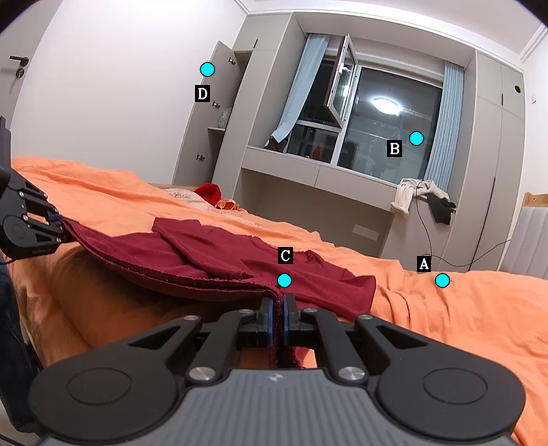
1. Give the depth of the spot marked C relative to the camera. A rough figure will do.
486 millimeters
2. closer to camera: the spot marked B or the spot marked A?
the spot marked A
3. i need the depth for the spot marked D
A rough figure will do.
2038 millimeters
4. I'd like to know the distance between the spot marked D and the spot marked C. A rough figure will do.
2455 millimeters
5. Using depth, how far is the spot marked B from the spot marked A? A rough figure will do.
2515 millimeters
